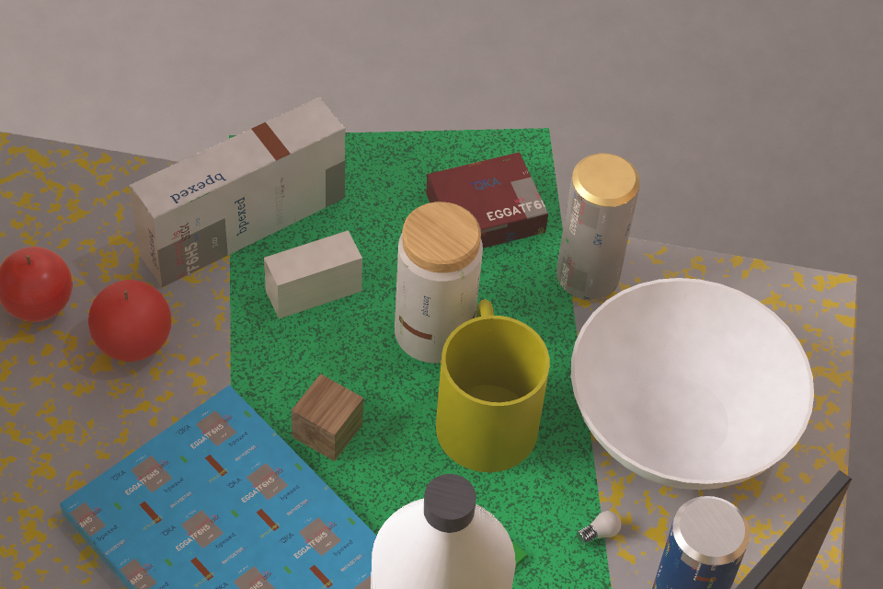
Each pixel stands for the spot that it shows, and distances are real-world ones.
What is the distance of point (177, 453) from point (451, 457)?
21.0 cm

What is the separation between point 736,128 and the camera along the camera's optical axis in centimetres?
263.3

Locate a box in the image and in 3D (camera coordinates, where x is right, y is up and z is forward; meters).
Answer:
[493, 197], at (0.044, 0.082, 1.559)

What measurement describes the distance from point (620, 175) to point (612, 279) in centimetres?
10.9

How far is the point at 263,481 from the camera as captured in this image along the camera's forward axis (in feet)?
4.607

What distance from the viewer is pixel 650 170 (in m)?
2.580

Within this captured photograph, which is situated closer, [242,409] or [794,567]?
[794,567]

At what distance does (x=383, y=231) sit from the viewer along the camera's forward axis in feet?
5.143

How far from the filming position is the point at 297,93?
8.634ft

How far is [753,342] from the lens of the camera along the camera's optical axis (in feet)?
4.840

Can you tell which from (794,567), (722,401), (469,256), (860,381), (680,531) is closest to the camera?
(794,567)

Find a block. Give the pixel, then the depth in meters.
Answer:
(313, 274), 1.482 meters

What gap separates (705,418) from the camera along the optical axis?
57.89 inches

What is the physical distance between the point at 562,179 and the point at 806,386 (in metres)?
1.168

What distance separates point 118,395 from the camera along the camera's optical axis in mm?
1462

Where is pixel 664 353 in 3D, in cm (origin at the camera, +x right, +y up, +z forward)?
(18.0, -4.8, 149.4)

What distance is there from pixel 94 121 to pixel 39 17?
21.7 cm

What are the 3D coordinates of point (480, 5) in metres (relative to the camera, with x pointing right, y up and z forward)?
(0.058, 0.427, 2.748)

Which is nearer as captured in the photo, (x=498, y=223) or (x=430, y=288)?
(x=430, y=288)
